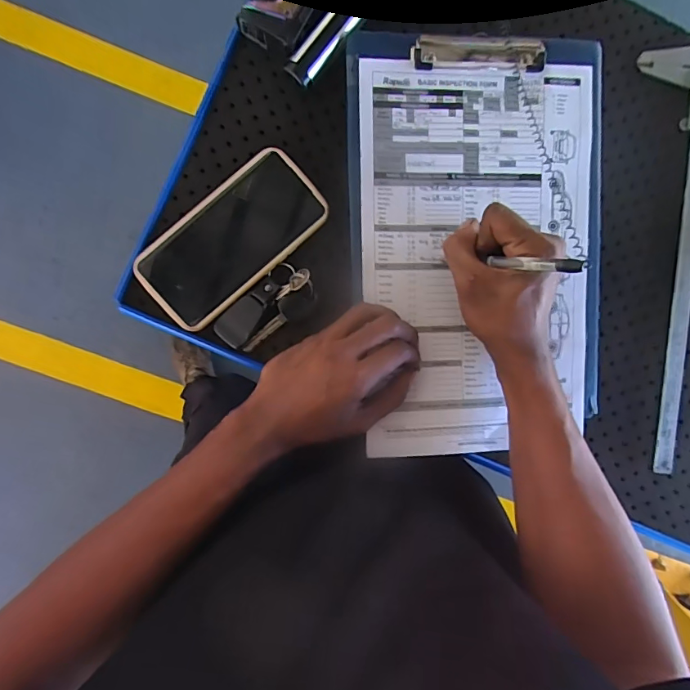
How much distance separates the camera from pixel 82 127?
4.347 feet

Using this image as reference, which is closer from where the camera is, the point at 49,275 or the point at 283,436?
the point at 283,436

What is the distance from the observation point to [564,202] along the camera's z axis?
41.7cm

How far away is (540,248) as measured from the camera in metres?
0.328

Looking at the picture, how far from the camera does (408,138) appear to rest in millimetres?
396

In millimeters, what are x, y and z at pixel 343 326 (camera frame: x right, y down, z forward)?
(-1, -15, 369)

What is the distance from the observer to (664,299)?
437 millimetres

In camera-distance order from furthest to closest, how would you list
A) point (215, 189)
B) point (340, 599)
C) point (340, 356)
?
point (215, 189) → point (340, 356) → point (340, 599)

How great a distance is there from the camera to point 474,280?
0.352 meters

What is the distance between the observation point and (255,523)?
0.333 metres

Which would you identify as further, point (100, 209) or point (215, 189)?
point (100, 209)

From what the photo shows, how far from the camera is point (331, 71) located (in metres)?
0.412

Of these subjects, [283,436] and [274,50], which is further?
[274,50]

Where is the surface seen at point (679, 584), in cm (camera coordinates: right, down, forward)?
(105.5, 75.3, 143.2)

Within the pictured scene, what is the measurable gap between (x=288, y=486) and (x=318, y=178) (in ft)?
0.882

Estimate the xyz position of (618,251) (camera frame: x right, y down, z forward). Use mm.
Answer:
(264, -90, 438)

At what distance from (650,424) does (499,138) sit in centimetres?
30.9

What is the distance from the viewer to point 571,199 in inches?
16.40

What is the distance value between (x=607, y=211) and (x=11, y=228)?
4.782 feet

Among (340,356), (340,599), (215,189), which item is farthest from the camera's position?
(215,189)

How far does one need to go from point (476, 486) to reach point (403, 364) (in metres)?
0.161

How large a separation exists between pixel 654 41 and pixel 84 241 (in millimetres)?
1337

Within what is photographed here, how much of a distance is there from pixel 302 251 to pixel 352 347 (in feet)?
0.377
